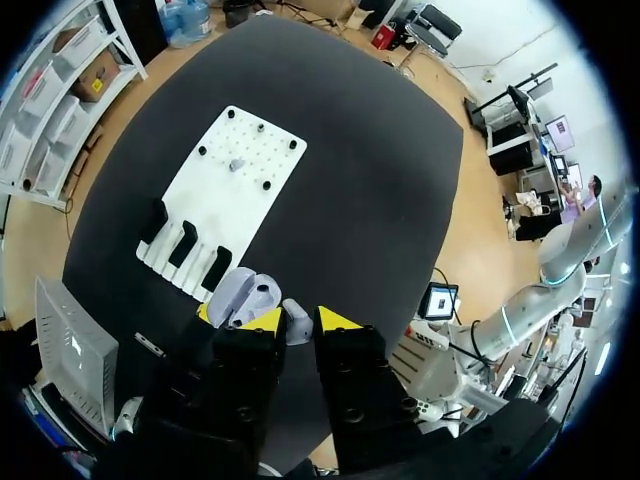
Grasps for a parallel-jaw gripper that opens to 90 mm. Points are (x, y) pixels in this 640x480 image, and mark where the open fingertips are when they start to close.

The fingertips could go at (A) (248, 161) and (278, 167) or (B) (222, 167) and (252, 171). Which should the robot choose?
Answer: B

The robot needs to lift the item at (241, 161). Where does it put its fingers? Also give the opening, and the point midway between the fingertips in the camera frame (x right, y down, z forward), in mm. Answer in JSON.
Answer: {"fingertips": [[232, 152], [243, 186]], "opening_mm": 60, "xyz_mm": [-103, -95, 290]}

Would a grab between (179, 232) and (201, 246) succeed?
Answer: Yes

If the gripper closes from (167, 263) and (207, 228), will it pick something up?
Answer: Yes

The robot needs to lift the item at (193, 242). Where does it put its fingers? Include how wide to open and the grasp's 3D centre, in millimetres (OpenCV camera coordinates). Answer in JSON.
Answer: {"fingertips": [[175, 237], [199, 253]], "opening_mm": 44, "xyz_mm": [-171, 17, 267]}

